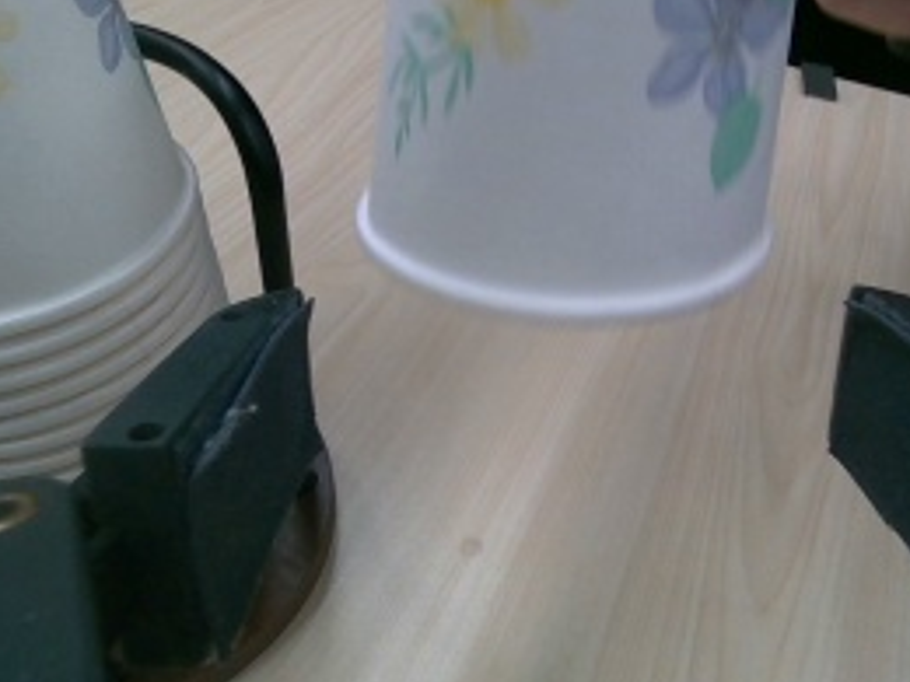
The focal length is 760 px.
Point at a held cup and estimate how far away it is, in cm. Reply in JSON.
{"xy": [565, 92], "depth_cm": 10.1}
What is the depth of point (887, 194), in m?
0.39
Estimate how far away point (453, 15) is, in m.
0.10
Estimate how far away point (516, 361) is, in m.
0.27
